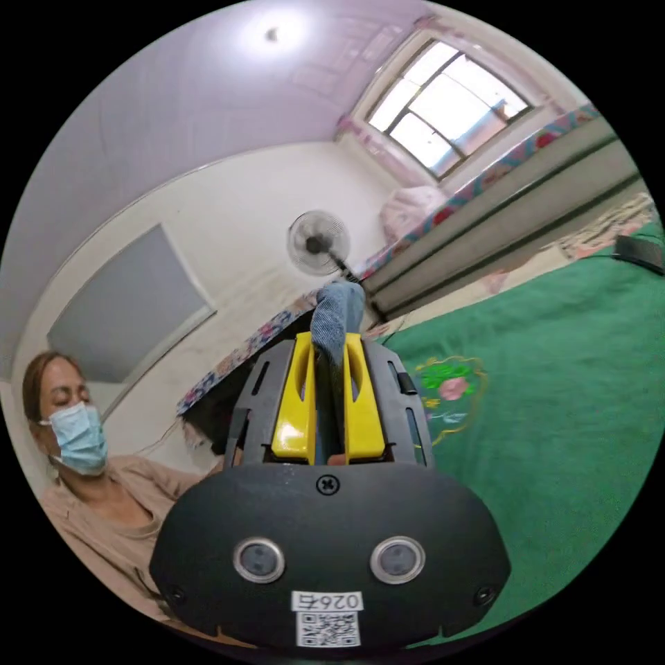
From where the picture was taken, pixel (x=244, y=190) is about 165 centimeters away.
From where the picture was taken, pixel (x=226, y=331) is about 150 centimeters away.
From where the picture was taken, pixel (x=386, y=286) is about 166 centimeters away.
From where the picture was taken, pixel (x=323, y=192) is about 207 centimeters away.
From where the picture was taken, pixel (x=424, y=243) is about 117 centimeters away.
